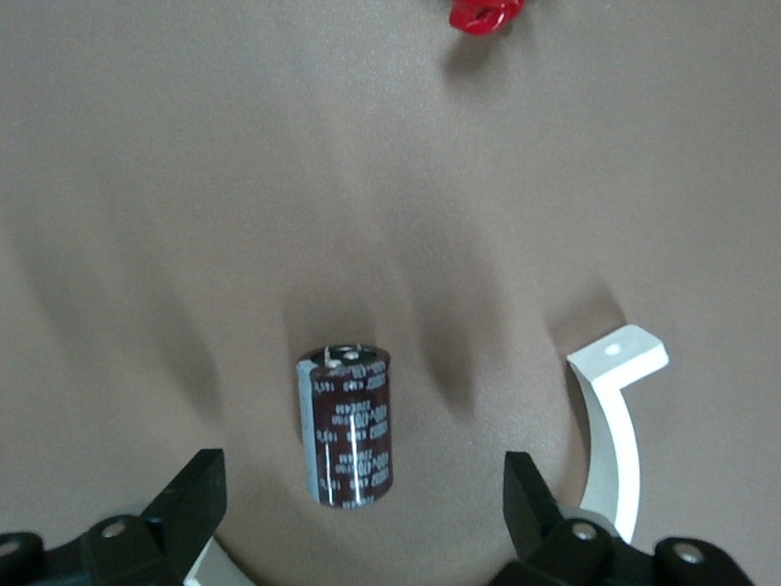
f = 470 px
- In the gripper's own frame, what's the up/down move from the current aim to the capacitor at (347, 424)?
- In the end effector frame, the vertical misalignment between the approach axis and the capacitor at (347, 424) is 25 millimetres up.
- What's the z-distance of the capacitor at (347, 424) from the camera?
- The camera's distance to the capacitor at (347, 424) comes out to 145 millimetres.
